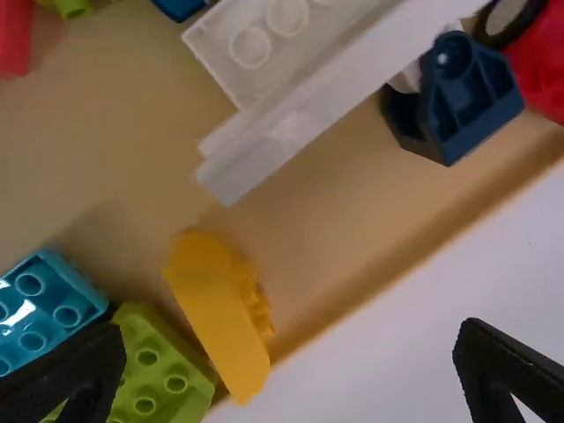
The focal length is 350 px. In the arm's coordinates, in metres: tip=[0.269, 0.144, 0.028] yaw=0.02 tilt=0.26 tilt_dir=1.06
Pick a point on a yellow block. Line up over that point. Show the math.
Yellow block: at (212, 281)
Spot straight below the gripper: (272, 263)
Gap right in the image ≈ -0.023 m
Gap up in the image ≈ 0.006 m, after correcting for the viewing angle (in raw pixels, the point is below the landing spot)
Image right, in the arm's axes = (cos(yaw), sin(yaw)) = (cos(0.02), sin(0.02)) = (1.000, 0.020)
Image up, in the arm's axes = (-sin(yaw), cos(yaw)) = (-0.020, 1.000)
Move = gap right · image right + gap up · image up = -0.023 · (1.000, 0.020) + 0.006 · (-0.020, 1.000) = (-0.023, 0.006) m
Goal = tip + move = (0.269, 0.144) + (-0.023, 0.006) = (0.246, 0.150) m
Length of the move = √((-0.023)² + 0.006²) = 0.024 m
Lined up before the move (within 0.02 m)? 0.024 ≥ 0.02, so no
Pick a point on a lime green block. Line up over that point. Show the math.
Lime green block: at (167, 383)
Spot straight below the gripper: (272, 263)
Gap right in the image ≈ -0.045 m
Gap up in the image ≈ -0.043 m
Image right, in the arm's axes = (cos(yaw), sin(yaw)) = (cos(0.02), sin(0.02)) = (1.000, 0.020)
Image up, in the arm's axes = (-sin(yaw), cos(yaw)) = (-0.020, 1.000)
Move = gap right · image right + gap up · image up = -0.045 · (1.000, 0.020) + (-0.043) · (-0.020, 1.000) = (-0.044, -0.044) m
Goal = tip + move = (0.269, 0.144) + (-0.044, -0.044) = (0.225, 0.100) m
Length of the move = √((-0.044)² + (-0.044)²) = 0.062 m
Lined up before the move (within 0.02 m)? 0.062 ≥ 0.02, so no
